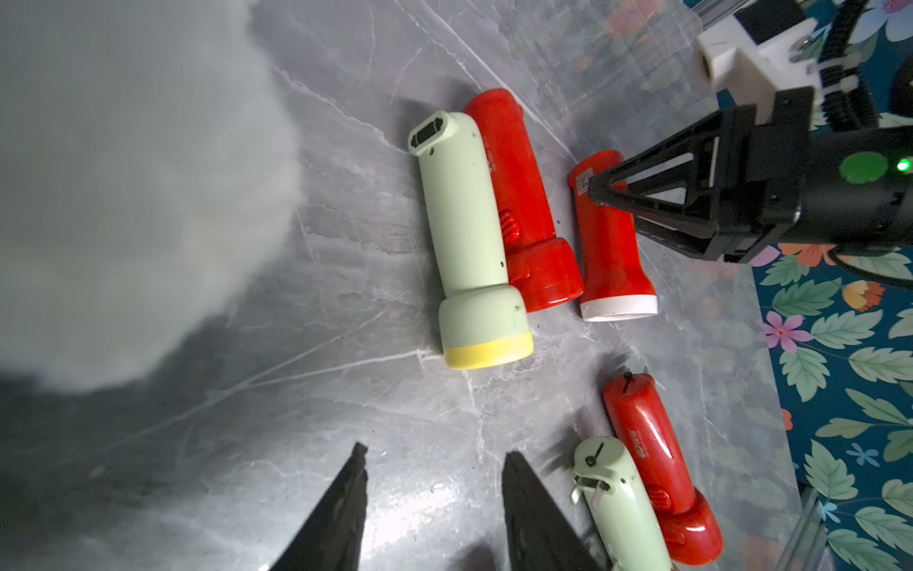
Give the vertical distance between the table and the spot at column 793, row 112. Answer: It's 12.2 centimetres up.
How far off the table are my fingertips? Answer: I'd estimate 6.5 centimetres.
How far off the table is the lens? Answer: It's 15.3 centimetres up.
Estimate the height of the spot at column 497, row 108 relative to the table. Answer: Its height is 3.4 centimetres.
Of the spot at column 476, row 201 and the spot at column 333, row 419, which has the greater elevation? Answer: The spot at column 476, row 201 is higher.
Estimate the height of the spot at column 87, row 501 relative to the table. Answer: Its height is 0.0 centimetres.
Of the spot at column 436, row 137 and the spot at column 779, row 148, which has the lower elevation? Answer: The spot at column 436, row 137 is lower.
